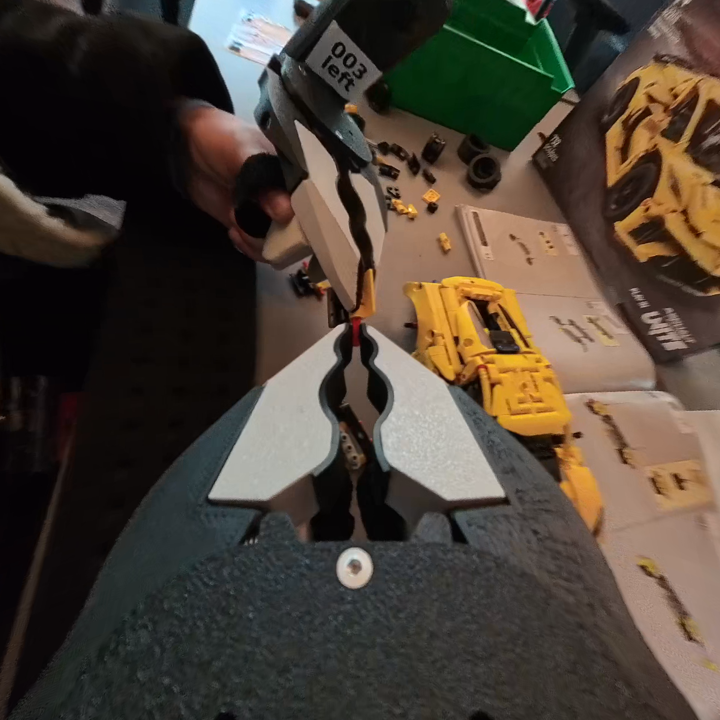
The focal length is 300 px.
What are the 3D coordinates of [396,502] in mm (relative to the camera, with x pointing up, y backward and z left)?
(-34, -72, -9)

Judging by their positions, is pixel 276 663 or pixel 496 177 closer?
pixel 276 663

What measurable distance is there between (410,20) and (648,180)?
40.3 cm

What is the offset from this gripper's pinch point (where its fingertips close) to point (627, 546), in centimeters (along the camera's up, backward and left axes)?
(-18.2, -11.9, -24.1)

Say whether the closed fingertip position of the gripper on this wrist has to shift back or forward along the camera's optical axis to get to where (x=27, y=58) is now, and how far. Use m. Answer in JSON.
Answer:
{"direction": "forward", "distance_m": 0.023}

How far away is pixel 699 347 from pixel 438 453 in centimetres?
47.4

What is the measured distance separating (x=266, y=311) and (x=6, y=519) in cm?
21.9

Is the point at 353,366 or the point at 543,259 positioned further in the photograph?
the point at 543,259

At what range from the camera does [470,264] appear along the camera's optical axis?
0.367 m

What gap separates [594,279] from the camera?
42.9 centimetres

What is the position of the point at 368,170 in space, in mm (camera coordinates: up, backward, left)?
(130, -208, -6)

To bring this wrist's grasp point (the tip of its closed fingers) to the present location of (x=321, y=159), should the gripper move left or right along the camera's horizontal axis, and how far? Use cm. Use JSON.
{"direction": "left", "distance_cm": 2.0}

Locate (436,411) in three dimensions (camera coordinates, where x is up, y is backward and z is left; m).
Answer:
(-0.015, -0.086, -0.022)

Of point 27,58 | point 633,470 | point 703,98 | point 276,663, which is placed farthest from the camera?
point 703,98

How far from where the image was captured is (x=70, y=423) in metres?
0.228

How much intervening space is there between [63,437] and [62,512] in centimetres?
9.5

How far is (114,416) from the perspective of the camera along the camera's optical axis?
0.181 m

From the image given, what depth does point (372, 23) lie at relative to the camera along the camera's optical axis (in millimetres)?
164

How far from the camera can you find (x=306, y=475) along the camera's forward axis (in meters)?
0.068

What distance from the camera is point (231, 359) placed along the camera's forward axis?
0.728 ft

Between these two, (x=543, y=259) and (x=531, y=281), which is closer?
(x=531, y=281)

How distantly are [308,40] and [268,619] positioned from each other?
260 millimetres

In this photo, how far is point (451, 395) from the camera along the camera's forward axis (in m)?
0.092

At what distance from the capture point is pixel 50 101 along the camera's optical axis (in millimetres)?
185

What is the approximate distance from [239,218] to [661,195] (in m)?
0.497

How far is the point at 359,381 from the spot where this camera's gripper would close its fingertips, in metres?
0.118

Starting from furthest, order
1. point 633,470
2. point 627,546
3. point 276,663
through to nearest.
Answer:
1. point 633,470
2. point 627,546
3. point 276,663
